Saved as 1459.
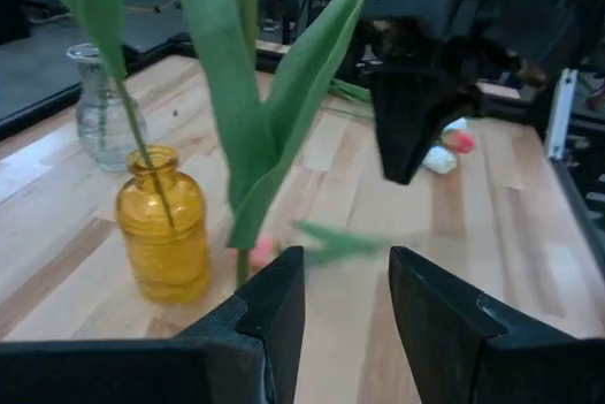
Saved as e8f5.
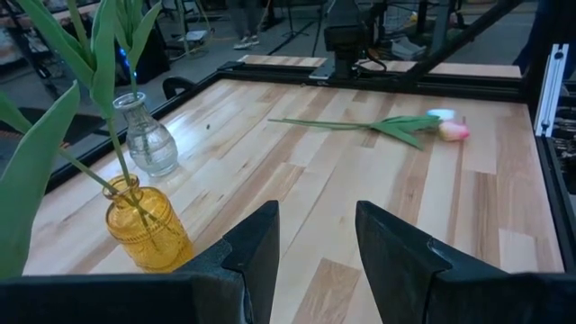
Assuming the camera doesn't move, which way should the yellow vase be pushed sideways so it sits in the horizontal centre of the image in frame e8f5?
right
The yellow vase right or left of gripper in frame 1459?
left
